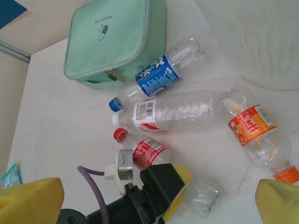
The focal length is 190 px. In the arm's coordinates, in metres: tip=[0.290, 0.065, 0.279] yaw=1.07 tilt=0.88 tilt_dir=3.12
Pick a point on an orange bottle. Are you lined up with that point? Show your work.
Orange bottle: at (249, 126)
Spot straight below the gripper: (237, 179)
Error right in the picture ≈ 0.030 m
Error up in the picture ≈ 0.074 m
Picture right, in the arm's axes = (cos(yaw), sin(yaw)) = (cos(1.07), sin(1.07)) = (0.480, 0.877)
Picture up, in the arm's axes = (-sin(yaw), cos(yaw)) = (-0.877, 0.480)
Move = error right × picture right + error up × picture up = 0.030 × (0.480, 0.877) + 0.074 × (-0.877, 0.480) = (-0.050, 0.062) m
Target = tip + move = (0.290, 0.065) + (-0.050, 0.062) = (0.240, 0.127) m
Length of the move = √((-0.050)² + 0.062²) = 0.080 m
Lined up (within 0.02 m)? 0.080 ≥ 0.02, so no
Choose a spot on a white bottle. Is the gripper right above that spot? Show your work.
White bottle: at (173, 113)
Spot straight below the gripper: (237, 179)
Error right in the picture ≈ -0.090 m
Error up in the picture ≈ 0.110 m
Picture right, in the arm's axes = (cos(yaw), sin(yaw)) = (cos(1.07), sin(1.07)) = (0.480, 0.877)
Picture up, in the arm's axes = (-sin(yaw), cos(yaw)) = (-0.877, 0.480)
Move = error right × picture right + error up × picture up = -0.090 × (0.480, 0.877) + 0.110 × (-0.877, 0.480) = (-0.140, -0.026) m
Target = tip + move = (0.290, 0.065) + (-0.140, -0.026) = (0.150, 0.039) m
Length of the move = √((-0.140)² + (-0.026)²) = 0.142 m
Lined up (within 0.02 m)? 0.142 ≥ 0.02, so no
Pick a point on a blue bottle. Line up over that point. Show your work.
Blue bottle: at (157, 76)
Spot straight below the gripper: (237, 179)
Error right in the picture ≈ -0.124 m
Error up in the picture ≈ 0.193 m
Picture right, in the arm's axes = (cos(yaw), sin(yaw)) = (cos(1.07), sin(1.07)) = (0.480, 0.877)
Picture up, in the arm's axes = (-sin(yaw), cos(yaw)) = (-0.877, 0.480)
Move = error right × picture right + error up × picture up = -0.124 × (0.480, 0.877) + 0.193 × (-0.877, 0.480) = (-0.229, -0.016) m
Target = tip + move = (0.290, 0.065) + (-0.229, -0.016) = (0.061, 0.049) m
Length of the move = √((-0.229)² + (-0.016)²) = 0.230 m
Already lined up (within 0.02 m)? 0.230 ≥ 0.02, so no
